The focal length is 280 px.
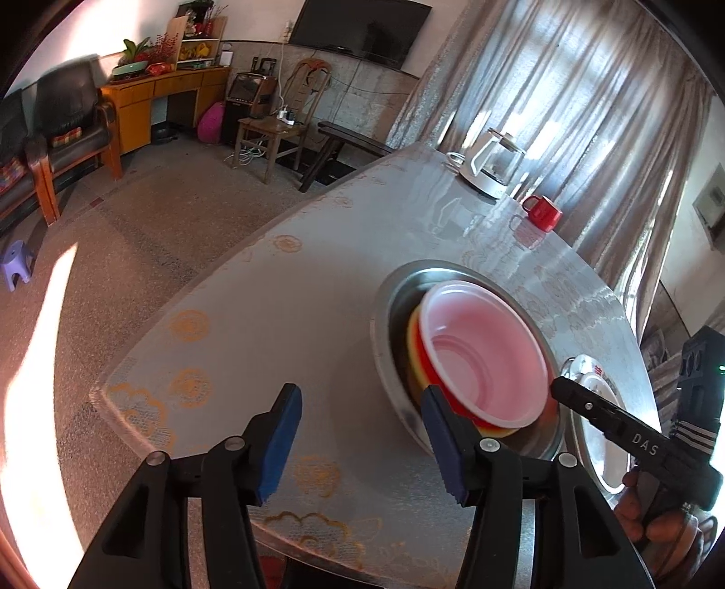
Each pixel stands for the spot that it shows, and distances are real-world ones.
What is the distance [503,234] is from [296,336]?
1.533 ft

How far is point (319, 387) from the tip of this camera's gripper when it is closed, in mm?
54

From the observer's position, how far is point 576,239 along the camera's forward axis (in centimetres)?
140.8

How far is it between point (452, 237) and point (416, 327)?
0.26 m

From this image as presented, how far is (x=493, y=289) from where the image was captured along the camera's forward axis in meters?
0.23

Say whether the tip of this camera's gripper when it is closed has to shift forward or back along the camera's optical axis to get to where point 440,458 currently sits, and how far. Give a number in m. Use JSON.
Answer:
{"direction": "back", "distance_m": 0.047}

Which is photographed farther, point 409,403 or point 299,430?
point 299,430

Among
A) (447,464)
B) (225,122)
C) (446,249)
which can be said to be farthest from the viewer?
(225,122)

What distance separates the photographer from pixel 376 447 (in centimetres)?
16.4

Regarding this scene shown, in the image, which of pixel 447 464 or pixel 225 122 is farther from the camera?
pixel 225 122

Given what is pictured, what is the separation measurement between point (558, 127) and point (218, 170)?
2.33 metres

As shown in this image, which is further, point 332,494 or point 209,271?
point 209,271

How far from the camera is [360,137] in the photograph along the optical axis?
1664mm

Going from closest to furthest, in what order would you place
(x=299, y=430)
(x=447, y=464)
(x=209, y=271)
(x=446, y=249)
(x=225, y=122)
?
(x=447, y=464), (x=299, y=430), (x=209, y=271), (x=446, y=249), (x=225, y=122)

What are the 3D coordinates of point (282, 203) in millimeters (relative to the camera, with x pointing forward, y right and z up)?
(1616, -489, 711)

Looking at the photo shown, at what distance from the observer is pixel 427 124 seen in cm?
150.7

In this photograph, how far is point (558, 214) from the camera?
61.2 cm

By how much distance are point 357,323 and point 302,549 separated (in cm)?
16.7

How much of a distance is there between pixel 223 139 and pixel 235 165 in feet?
1.67

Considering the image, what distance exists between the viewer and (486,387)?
7.87 inches

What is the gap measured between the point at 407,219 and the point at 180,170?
202.0 centimetres

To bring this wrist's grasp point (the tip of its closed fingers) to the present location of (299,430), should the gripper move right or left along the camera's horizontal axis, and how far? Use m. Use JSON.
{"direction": "left", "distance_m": 0.036}

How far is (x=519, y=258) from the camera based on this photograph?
0.44 meters

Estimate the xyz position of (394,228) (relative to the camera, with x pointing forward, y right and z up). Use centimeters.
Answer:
(32.9, 4.1, 10.8)

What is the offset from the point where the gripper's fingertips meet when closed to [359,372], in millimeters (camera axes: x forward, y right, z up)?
(64, 0, -4)

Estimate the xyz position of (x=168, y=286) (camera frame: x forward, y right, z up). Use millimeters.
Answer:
(1012, -839, 131)

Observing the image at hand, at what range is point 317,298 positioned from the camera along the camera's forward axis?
22.1cm
